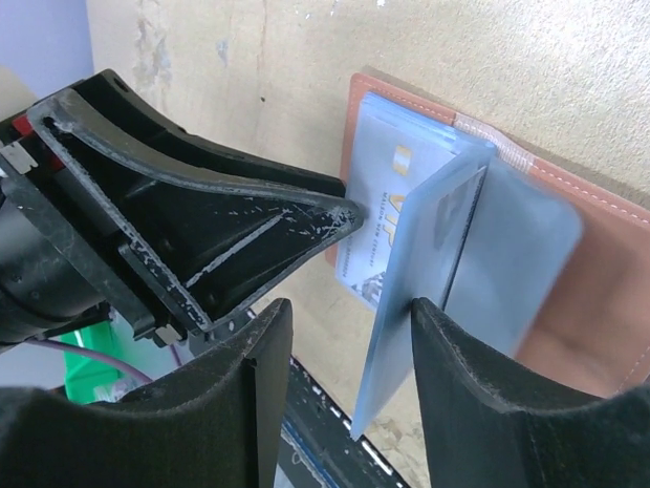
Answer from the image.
sideways offset of the card holder at 645,268 from fingertips (cm; count right as positive):
9
